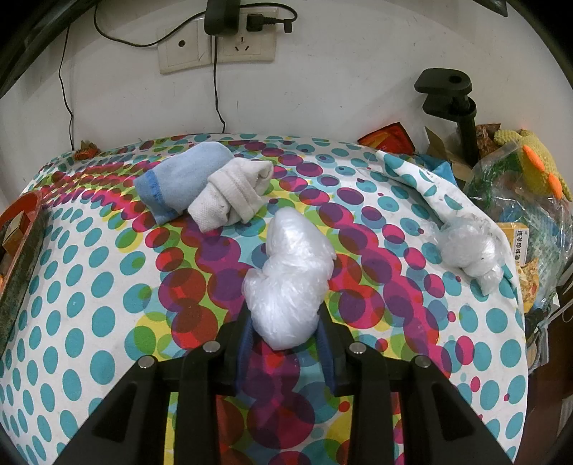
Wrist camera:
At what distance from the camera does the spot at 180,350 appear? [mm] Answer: It's about 109 mm away.
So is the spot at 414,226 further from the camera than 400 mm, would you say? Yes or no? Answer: No
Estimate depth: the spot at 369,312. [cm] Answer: Somewhere near 12.9 cm.
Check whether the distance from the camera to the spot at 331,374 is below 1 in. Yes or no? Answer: No
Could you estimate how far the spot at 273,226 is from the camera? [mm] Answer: About 117 mm.
